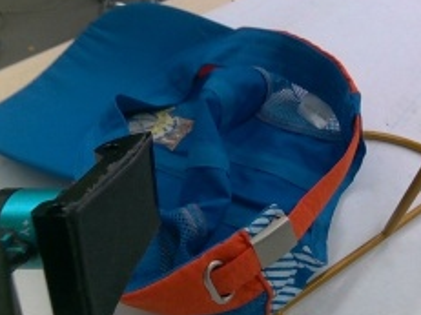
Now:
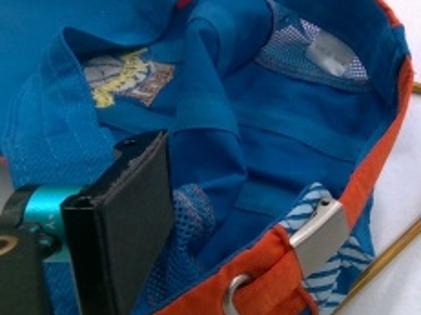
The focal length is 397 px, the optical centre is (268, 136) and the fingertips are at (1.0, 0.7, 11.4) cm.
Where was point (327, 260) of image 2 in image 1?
[280, 259]
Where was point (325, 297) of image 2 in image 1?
[279, 285]
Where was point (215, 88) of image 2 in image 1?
[214, 138]
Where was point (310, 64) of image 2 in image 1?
[300, 119]
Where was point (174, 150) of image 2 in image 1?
[184, 180]
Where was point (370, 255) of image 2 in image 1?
[322, 262]
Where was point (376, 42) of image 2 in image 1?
[342, 103]
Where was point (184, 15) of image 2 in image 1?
[201, 83]
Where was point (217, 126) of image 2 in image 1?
[214, 165]
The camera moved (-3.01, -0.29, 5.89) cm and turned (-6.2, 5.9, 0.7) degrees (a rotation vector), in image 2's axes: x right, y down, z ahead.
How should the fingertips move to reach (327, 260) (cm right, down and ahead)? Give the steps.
In image 1: (280, 259)
Lens distortion: small
With the camera's turn undone = (280, 259) rotated by (6.2, -5.9, -0.7) degrees = (240, 214)
Parallax in x = 240 − 327 = -87 px
Pixels from centre = 240 − 268 = -28 px
Depth = (focal length × move right − pixels from centre × move ahead) ÷ parallax = (397 × (-3.01) − (-28) × 5.89) ÷ (-87) = (-1194.97 − (-164.92)) ÷ (-87) = -1030.05 ÷ (-87) = 11.8 cm
Right of the camera = (x − centre x) × depth ÷ focal length = (327 − 268) × 11.8 ÷ 397 = 1.8 cm
Down from the camera = (y − centre y) × depth ÷ focal length = (260 − 136) × 11.8 ÷ 397 = 3.7 cm
From the fingertips = (right, down, depth) − fingertips = (1.8, 3.7, 11.8) − (1.0, 0.7, 11.4) = (0.8, 3.0, 0.4) cm
Between the fingers? no
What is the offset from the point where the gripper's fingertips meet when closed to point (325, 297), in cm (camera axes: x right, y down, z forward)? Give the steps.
In image 1: (279, 285)
Lens distortion: small
With the camera's turn undone = (279, 285) rotated by (6.2, -5.9, -0.7) degrees = (240, 238)
Parallax in x = 240 − 325 = -85 px
Pixels from centre = 240 − 268 = -28 px
Depth = (focal length × move right − pixels from centre × move ahead) ÷ parallax = (397 × (-3.01) − (-28) × 5.89) ÷ (-85) = (-1194.97 − (-164.92)) ÷ (-85) = -1030.05 ÷ (-85) = 12.1 cm
Right of the camera = (x − centre x) × depth ÷ focal length = (325 − 268) × 12.1 ÷ 397 = 1.7 cm
Down from the camera = (y − centre y) × depth ÷ focal length = (297 − 136) × 12.1 ÷ 397 = 4.9 cm
From the fingertips = (right, down, depth) − fingertips = (1.7, 4.9, 12.1) − (1.0, 0.7, 11.4) = (0.7, 4.2, 0.7) cm
Between the fingers? no
